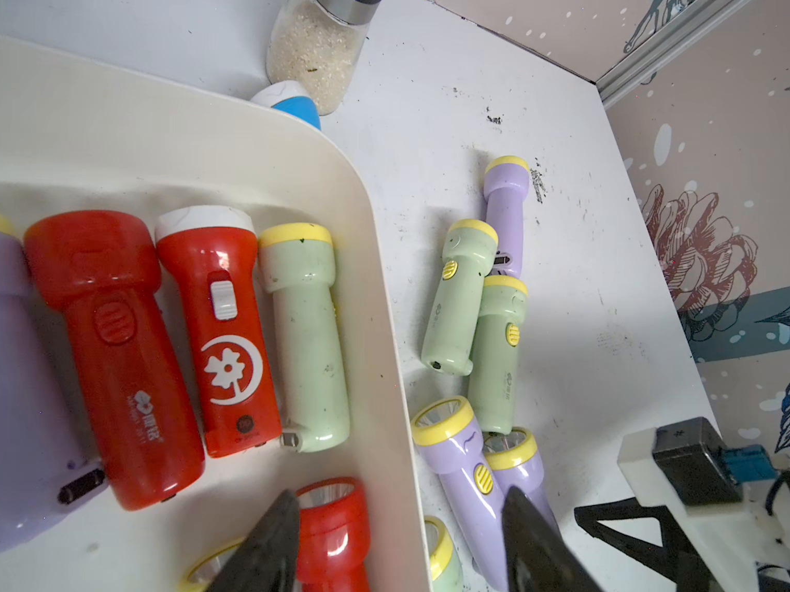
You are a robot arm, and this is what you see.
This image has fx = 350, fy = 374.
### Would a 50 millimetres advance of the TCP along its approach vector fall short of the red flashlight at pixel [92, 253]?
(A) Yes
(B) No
A

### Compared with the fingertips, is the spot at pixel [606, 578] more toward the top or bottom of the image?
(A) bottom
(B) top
A

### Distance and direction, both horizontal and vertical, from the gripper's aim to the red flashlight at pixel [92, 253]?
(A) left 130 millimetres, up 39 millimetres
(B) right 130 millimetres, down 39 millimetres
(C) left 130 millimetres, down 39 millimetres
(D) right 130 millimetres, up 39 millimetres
A

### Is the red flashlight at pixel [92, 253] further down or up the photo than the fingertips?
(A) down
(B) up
B

